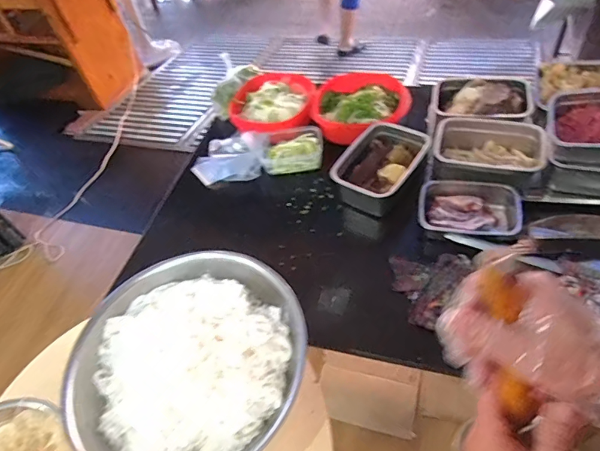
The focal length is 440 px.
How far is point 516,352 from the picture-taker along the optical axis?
313 millimetres

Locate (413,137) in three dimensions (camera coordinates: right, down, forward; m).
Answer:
(0.252, -0.195, 0.972)

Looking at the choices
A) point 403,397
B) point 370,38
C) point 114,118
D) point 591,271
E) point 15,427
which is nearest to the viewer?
point 15,427

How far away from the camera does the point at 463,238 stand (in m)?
0.821

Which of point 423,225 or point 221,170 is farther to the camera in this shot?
point 221,170

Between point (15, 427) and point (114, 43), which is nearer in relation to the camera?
point (15, 427)

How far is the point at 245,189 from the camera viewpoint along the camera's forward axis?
1046mm

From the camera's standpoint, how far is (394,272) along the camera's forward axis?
0.838 metres

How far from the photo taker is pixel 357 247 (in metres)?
0.948

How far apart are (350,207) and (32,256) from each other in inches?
59.65

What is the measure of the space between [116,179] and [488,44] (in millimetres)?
2207

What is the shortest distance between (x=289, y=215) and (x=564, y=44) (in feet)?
6.178

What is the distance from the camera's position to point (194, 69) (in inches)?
103.86

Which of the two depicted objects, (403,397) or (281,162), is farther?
(403,397)

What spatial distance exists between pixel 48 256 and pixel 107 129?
76.4 centimetres

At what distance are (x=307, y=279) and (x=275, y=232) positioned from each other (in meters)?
0.122

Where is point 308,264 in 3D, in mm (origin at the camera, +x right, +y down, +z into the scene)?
(18, 81, 908)

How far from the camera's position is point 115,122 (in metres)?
2.329

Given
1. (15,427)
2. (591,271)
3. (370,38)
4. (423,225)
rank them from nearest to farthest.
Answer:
(15,427), (591,271), (423,225), (370,38)

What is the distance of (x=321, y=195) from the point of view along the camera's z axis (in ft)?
3.282

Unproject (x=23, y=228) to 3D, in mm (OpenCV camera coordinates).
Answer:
(-1181, 14, 1867)

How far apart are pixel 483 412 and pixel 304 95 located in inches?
35.89

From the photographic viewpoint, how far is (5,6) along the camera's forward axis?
200.5cm
